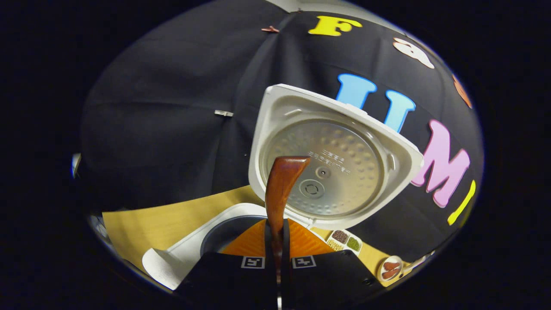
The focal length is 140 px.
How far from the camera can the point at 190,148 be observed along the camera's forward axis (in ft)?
2.51

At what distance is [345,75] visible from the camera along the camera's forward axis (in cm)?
41.8

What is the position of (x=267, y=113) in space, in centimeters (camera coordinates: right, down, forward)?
(-1.2, -6.7, 17.7)

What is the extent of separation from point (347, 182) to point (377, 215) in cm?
49.2

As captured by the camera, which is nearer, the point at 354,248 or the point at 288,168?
the point at 288,168

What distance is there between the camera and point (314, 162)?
18.6cm

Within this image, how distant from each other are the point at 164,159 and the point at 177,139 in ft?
0.61

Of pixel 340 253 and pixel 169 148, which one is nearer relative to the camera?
pixel 340 253

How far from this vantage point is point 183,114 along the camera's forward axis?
0.68 m

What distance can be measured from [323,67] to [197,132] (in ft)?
2.55

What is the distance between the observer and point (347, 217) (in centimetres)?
19.0

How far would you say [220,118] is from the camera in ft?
2.14

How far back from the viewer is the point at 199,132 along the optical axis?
2.334ft

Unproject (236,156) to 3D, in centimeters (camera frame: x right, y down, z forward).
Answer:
(-20.0, -0.8, 68.3)

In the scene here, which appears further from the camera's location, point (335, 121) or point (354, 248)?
point (354, 248)

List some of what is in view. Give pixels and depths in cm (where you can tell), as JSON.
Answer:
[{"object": "pot", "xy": [221, 234]}, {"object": "spoon handle", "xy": [280, 187], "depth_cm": 10.7}]

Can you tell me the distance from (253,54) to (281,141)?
660 millimetres

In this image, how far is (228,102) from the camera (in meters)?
0.62
